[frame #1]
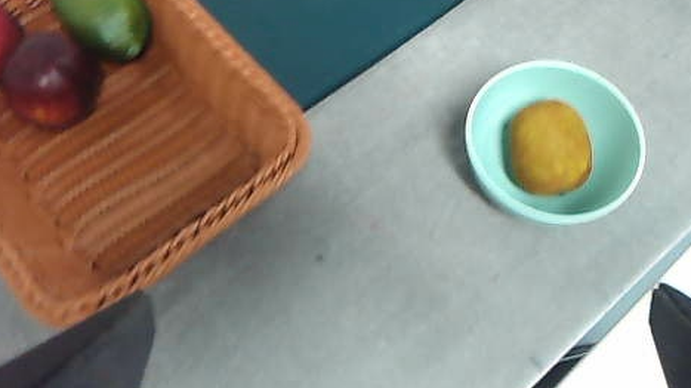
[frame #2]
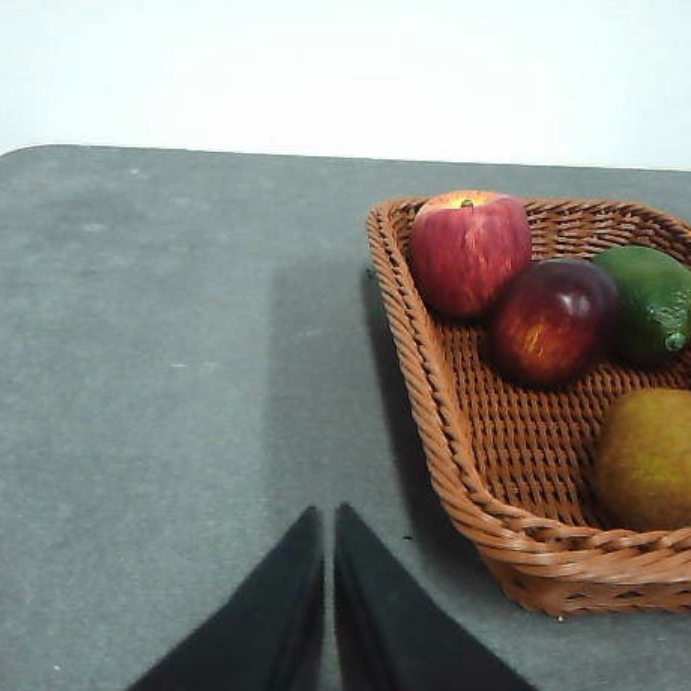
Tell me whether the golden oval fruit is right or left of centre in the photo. Right
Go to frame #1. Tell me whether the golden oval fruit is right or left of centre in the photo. Right
